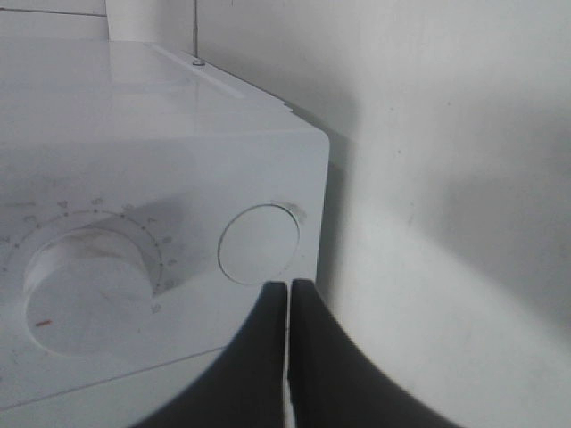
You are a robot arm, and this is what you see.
Roughly how much farther back than pixel (141, 114) is pixel (202, 79)? Measure in meters. 0.083 m
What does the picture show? A close view of a pale box-like object with round parts on its face, on a plain light surface, with a dark gripper shape at the bottom edge.
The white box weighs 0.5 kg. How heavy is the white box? 0.5 kg
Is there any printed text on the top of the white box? No, the white box has no printed text that can be seen.
Looking at this photo, what's the depth of the button near (260, 243)? Measure in meters. 0.177 m
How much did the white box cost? The photo can't show what the box cost.
